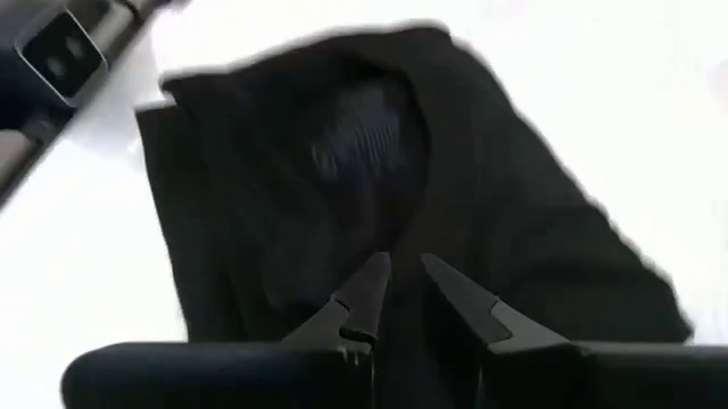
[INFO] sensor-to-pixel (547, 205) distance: 8 inches
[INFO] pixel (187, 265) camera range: 7 inches
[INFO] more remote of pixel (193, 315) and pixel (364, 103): Pixel (364, 103)
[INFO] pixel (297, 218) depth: 8 inches
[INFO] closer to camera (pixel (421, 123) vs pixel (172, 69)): Pixel (421, 123)
